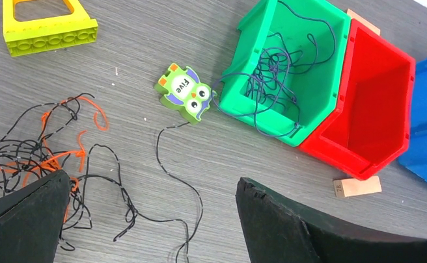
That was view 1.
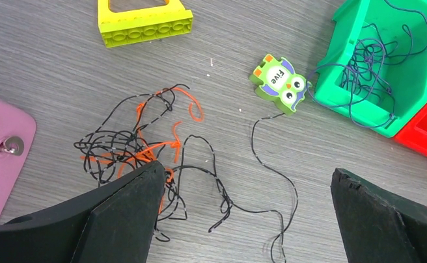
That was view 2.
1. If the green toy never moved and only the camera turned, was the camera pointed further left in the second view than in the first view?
Yes.
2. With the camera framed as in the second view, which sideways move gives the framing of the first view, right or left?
Right.
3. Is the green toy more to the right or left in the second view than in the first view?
Right.
